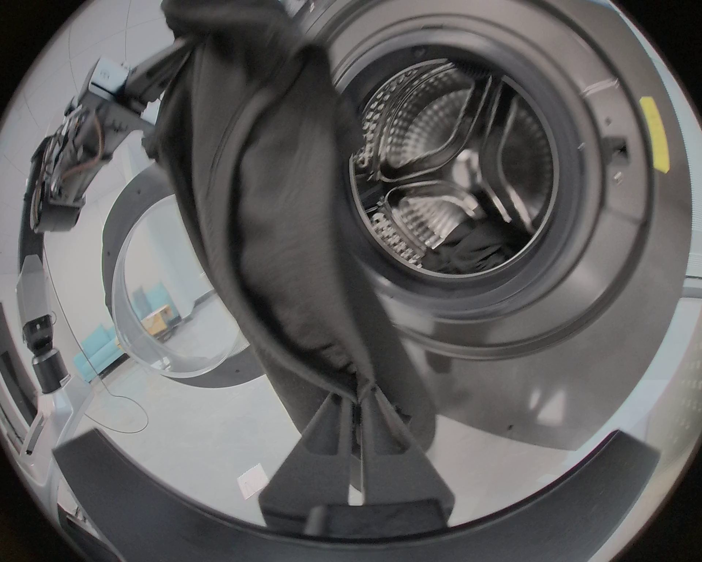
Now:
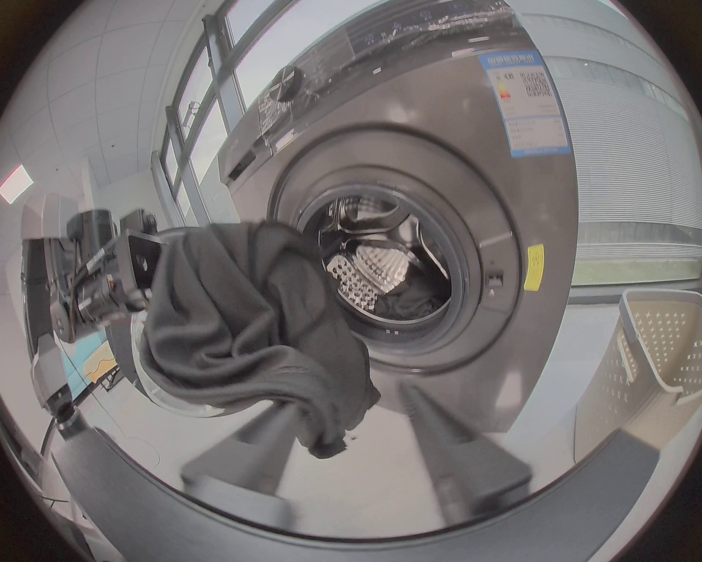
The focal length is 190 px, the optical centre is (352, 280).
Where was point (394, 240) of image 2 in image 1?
[446, 181]
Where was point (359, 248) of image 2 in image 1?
[401, 201]
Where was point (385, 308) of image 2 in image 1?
[436, 262]
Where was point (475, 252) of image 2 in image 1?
[582, 108]
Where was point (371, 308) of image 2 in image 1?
[415, 266]
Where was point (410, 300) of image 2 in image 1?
[472, 249]
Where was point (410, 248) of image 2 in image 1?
[467, 191]
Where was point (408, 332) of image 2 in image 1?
[475, 287]
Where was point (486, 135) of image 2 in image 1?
out of view
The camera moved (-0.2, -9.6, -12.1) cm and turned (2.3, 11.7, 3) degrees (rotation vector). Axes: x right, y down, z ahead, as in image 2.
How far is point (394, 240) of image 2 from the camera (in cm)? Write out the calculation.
In image 1: (446, 181)
Lens distortion: too large to triangulate
Depth ~ 55.2 cm
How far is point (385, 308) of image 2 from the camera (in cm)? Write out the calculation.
In image 1: (436, 262)
Lens distortion: small
With the camera's turn undone = (436, 262) rotated by (-2.3, -11.7, -3) degrees = (392, 267)
Shift in y = 267 - 308 = -41 px
Pixels from centre = 267 - 280 = -13 px
Depth = (focal length * move down - pixels from centre * move ahead) / shift = (190 * (-9.6) - (-13) * (-12.1)) / (-41) = (-1824 - 157.3) / (-41) = -1981.3 / (-41) = 48.3 cm
